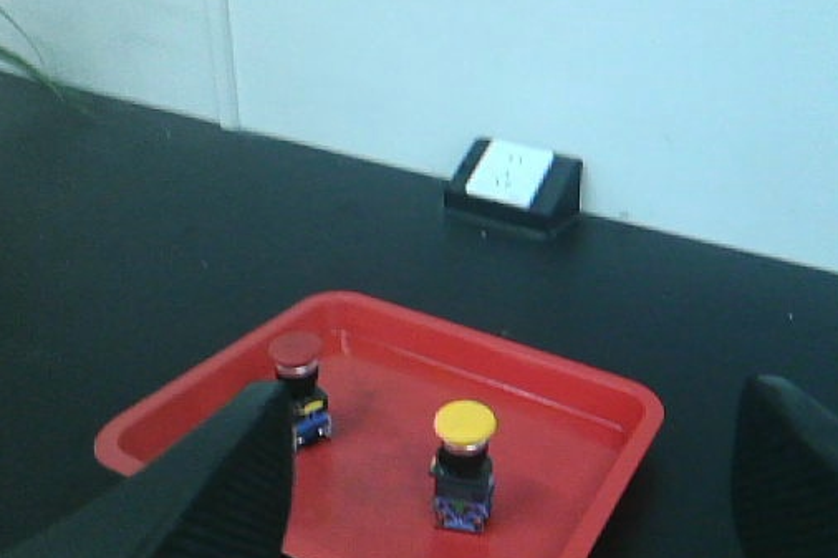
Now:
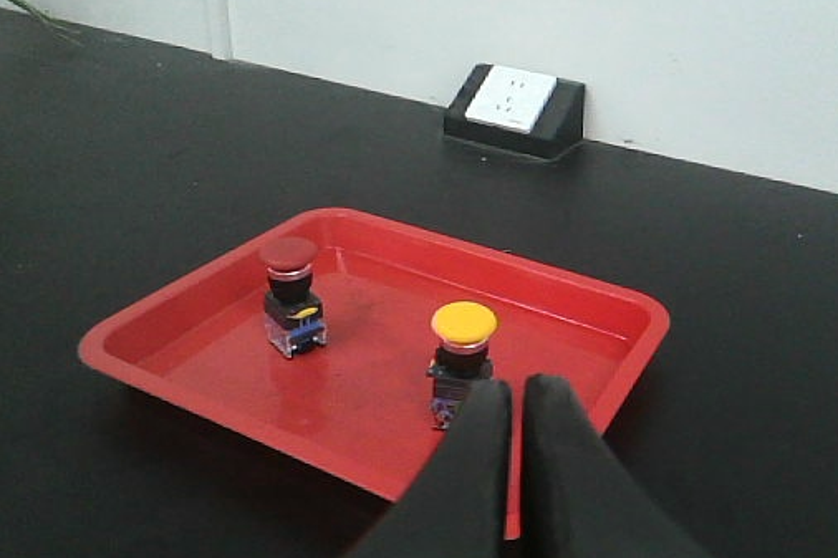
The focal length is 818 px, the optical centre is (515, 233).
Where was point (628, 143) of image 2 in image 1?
[624, 216]
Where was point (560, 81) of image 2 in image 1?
[557, 157]
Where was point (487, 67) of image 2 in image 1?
[486, 141]
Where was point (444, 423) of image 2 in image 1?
[445, 521]
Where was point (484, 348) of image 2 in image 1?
[484, 448]
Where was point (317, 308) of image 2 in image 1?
[322, 402]
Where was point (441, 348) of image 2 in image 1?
[442, 448]
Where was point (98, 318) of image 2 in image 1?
[112, 413]
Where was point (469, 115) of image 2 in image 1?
[469, 189]
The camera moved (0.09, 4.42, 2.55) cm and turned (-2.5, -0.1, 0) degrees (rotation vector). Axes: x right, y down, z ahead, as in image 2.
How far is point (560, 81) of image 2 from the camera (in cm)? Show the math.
In image 1: (557, 157)
Lens distortion: small
Without the rotation = (557, 157) rotated by (2.5, 0.1, 0) degrees = (559, 121)
Disparity in y = 121 - 81 = 40 px
Pixels from centre = 121 - 233 = -112 px
Depth = (focal length * move down - pixels from centre * move ahead) / disparity = (818 * 4.42 - (-112) * 2.55) / 40 = (3615.56 - (-285.6)) / 40 = 3901.16 / 40 = 97.5 cm
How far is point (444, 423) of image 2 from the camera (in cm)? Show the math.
In image 1: (445, 521)
Lens distortion: small
Without the rotation = (445, 521) rotated by (2.5, 0.1, 0) degrees = (447, 481)
Disparity in y = 481 - 423 = 58 px
Pixels from centre = 481 - 233 = 248 px
Depth = (focal length * move down - pixels from centre * move ahead) / disparity = (818 * 4.42 - 248 * 2.55) / 58 = (3615.56 - 632.4) / 58 = 2983.16 / 58 = 51.4 cm
